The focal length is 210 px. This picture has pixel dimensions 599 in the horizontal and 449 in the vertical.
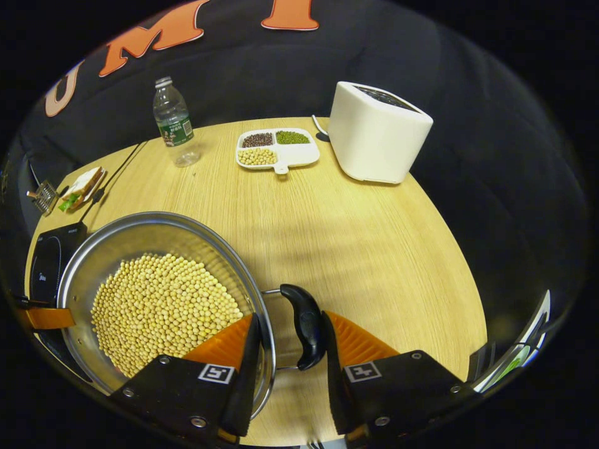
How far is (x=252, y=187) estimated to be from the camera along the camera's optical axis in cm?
30.1

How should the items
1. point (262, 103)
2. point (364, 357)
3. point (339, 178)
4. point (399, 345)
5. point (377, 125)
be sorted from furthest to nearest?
point (262, 103) > point (339, 178) > point (377, 125) > point (399, 345) > point (364, 357)

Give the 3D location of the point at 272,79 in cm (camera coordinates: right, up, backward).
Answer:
(-6.4, 44.0, -39.6)

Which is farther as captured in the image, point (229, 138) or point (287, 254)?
point (229, 138)

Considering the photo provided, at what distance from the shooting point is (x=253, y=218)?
10.36 inches

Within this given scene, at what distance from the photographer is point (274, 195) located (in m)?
0.292

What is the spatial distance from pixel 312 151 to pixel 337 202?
123mm

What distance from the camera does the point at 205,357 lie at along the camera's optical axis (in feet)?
0.239

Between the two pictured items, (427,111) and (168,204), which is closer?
(168,204)

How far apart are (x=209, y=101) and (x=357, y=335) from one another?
0.625 metres

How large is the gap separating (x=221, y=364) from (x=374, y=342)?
8.4 centimetres

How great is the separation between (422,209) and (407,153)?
0.112m

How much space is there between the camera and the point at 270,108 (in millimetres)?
482

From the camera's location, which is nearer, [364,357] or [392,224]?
[364,357]

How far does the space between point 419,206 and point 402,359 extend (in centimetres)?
30.8

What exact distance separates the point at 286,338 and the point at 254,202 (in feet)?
0.676

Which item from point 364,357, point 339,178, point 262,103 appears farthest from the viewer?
point 262,103

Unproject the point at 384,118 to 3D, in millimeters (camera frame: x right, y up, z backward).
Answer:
(114, 158, -213)

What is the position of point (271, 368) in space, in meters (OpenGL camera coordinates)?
(-0.016, -0.102, -0.094)

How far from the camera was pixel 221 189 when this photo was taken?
295 mm

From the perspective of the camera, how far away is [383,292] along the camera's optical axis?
20.7 centimetres

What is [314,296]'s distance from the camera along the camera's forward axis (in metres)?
0.202

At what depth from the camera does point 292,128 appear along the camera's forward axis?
0.390 m
